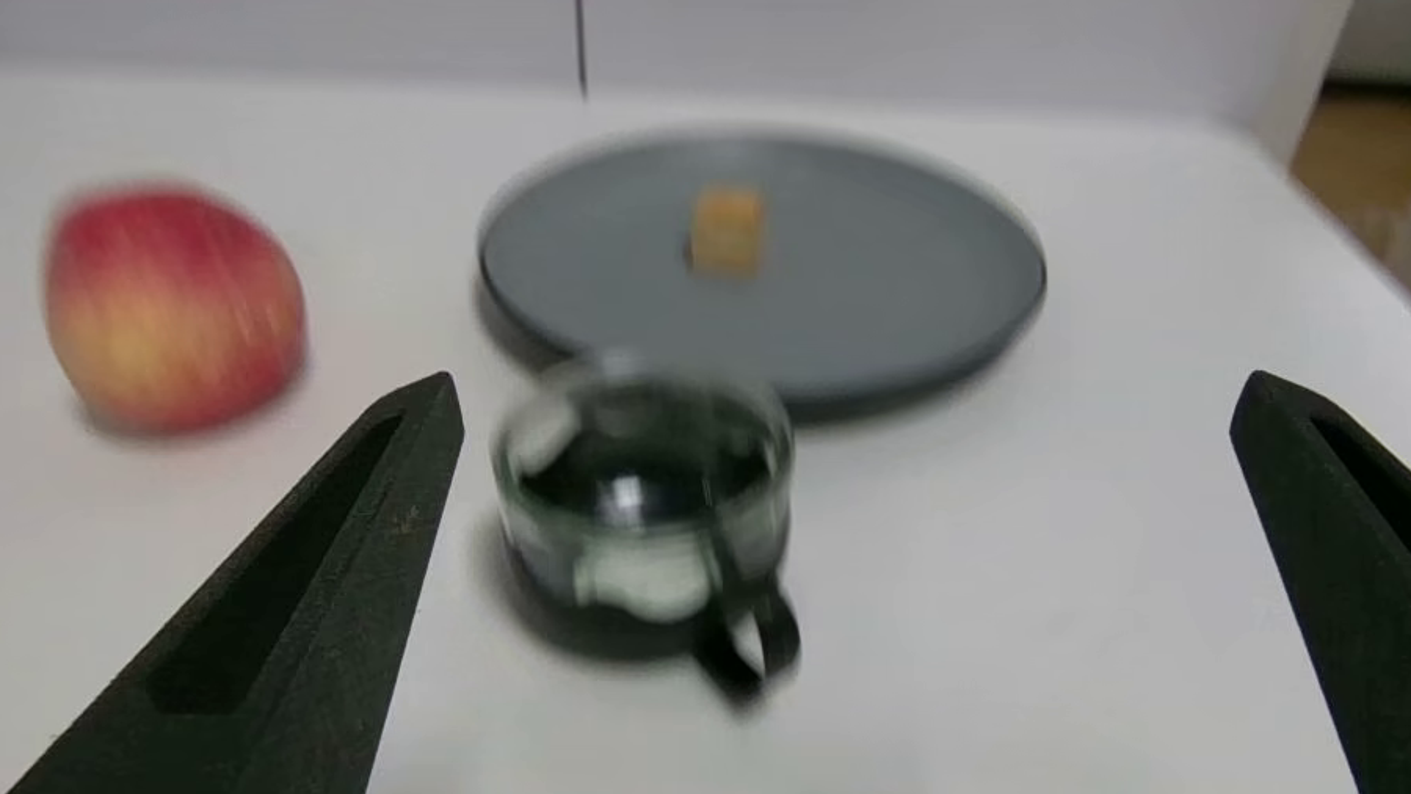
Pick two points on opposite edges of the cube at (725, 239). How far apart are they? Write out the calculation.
Real span ≈ 3.7 cm
Opposite edges: (722, 276), (730, 186)
Span in pixels = √((730 − 722)² + (276 − 186)²) = 90 px
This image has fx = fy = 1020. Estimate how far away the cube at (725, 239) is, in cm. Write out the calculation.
Distance = focal length × real span / span in pixels = 1020 × 3.7 / 90 = 41.9 cm
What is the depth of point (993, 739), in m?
0.251
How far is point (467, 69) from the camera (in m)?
0.620
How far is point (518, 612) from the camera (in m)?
0.277
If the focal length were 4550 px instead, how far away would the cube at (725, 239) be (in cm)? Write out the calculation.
Distance = focal length × real span / span in pixels = 4550 × 3.7 / 90 = 187.1 cm
